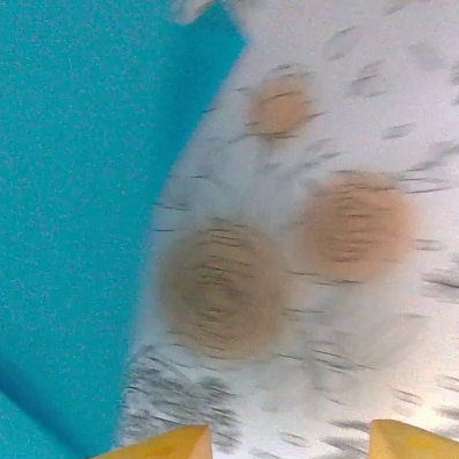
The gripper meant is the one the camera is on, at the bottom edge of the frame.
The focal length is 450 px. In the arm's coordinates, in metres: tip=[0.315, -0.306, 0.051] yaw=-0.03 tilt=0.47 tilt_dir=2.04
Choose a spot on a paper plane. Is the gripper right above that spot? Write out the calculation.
Paper plane: at (57, 209)
Spot straight below the gripper: (318, 396)
Offset right in the image ≈ -0.085 m
Offset up in the image ≈ 0.056 m
Image right, in the arm's axes = (cos(yaw), sin(yaw)) = (cos(-0.03), sin(-0.03)) = (1.000, -0.030)
Image up, in the arm's axes = (-sin(yaw), cos(yaw)) = (0.030, 1.000)
Move = offset right × image right + offset up × image up = -0.085 × (1.000, -0.030) + 0.056 × (0.030, 1.000) = (-0.083, 0.059) m
Target = tip + move = (0.315, -0.306) + (-0.083, 0.059) = (0.232, -0.247) m
Distance to move = √((-0.083)² + 0.059²) = 0.102 m
Lined up (within 0.02 m)? 0.102 ≥ 0.02, so no
